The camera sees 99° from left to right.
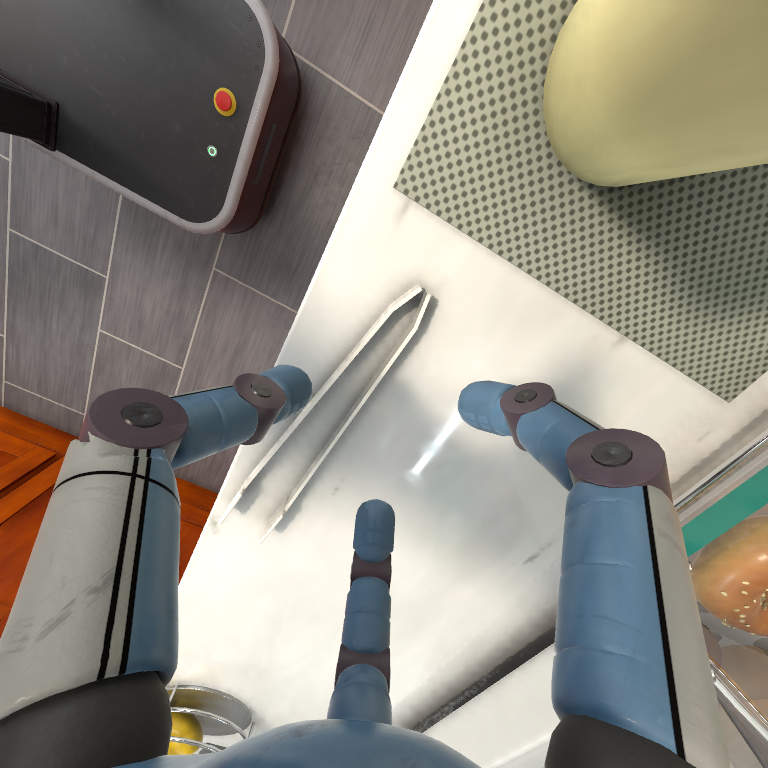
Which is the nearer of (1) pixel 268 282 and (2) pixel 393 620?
(2) pixel 393 620

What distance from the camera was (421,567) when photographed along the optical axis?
308 millimetres

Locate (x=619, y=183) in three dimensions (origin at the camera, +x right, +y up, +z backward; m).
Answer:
(0.116, 0.098, -0.159)

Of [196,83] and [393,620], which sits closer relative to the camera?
[393,620]

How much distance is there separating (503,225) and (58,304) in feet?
5.161

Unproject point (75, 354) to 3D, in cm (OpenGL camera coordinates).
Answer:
(-117.2, 11.2, -123.4)

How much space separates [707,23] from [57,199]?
4.972 feet

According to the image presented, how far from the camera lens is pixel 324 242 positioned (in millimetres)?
1033

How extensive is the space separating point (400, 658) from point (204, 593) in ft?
0.765

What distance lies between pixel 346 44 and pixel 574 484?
1.178 meters

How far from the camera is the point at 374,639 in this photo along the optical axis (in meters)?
0.114

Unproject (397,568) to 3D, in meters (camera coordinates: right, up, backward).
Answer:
(0.013, -0.176, -0.310)

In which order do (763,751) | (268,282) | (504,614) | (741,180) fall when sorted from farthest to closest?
1. (268,282)
2. (504,614)
3. (763,751)
4. (741,180)

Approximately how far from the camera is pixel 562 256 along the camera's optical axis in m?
0.186

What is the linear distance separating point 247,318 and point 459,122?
112.1cm

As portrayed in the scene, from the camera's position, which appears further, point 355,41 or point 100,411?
point 355,41

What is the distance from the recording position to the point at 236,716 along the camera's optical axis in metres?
0.449

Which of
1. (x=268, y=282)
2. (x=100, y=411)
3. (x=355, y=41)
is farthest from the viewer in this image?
(x=268, y=282)

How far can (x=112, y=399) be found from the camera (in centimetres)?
6.7

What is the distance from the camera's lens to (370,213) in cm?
18.2

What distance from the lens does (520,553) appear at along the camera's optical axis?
0.295 m

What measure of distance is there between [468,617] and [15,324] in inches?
68.32

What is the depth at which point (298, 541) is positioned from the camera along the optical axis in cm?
29.9
